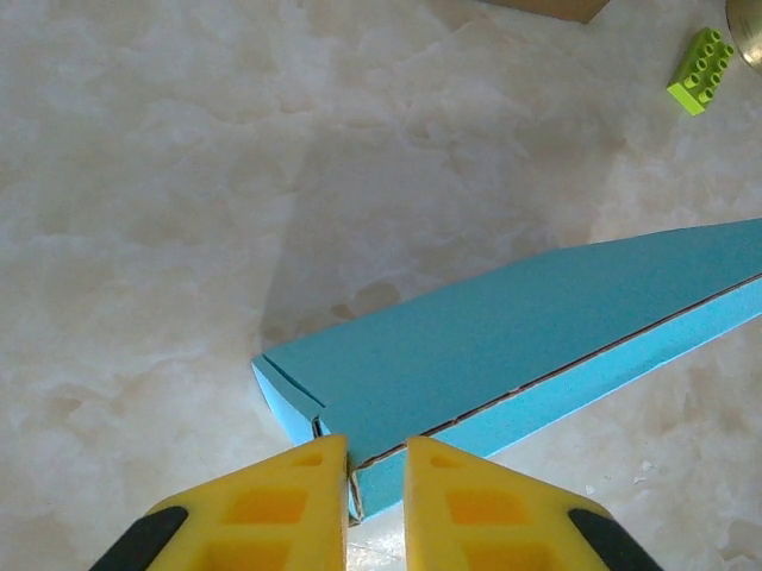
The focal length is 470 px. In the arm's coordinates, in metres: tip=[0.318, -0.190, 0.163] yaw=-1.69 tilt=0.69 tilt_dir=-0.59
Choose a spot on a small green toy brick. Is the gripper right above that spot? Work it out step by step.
Small green toy brick: at (694, 82)
Spot straight below the gripper: (370, 456)
Offset right in the image ≈ 0.294 m
Offset up in the image ≈ 0.222 m
Image right, in the arm's axes = (cos(yaw), sin(yaw)) = (cos(-1.69), sin(-1.69)) = (-0.119, -0.993)
Image up, in the arm's axes = (-sin(yaw), cos(yaw)) = (0.993, -0.119)
Move = offset right × image right + offset up × image up = 0.294 × (-0.119, -0.993) + 0.222 × (0.993, -0.119) = (0.185, -0.318) m
Goal = tip + move = (0.318, -0.190) + (0.185, -0.318) = (0.503, -0.508) m
Distance to move = √(0.185² + (-0.318)²) = 0.368 m
Lined up (within 0.02 m)? 0.368 ≥ 0.02, so no
